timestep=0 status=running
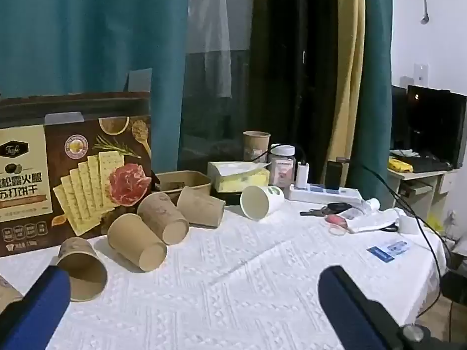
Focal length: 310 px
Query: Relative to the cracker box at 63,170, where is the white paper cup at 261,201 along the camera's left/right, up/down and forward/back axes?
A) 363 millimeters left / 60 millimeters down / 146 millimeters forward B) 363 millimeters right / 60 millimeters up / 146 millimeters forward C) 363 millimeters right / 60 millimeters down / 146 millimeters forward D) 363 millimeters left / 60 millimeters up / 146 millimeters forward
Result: C)
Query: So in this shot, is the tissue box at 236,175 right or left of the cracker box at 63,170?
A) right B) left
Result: A)
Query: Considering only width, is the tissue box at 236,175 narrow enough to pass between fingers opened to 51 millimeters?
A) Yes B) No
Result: B)
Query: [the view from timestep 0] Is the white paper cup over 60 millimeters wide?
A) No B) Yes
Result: B)
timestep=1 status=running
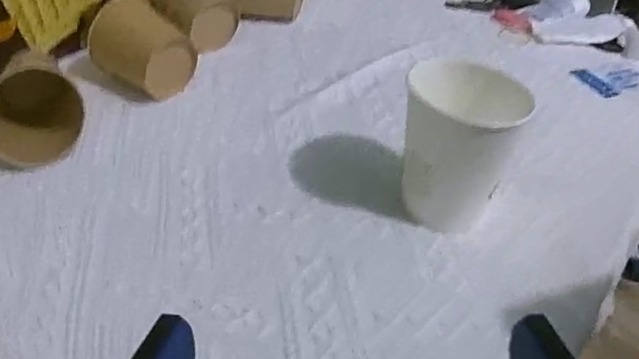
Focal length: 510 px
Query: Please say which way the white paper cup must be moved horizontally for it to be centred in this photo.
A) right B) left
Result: B)
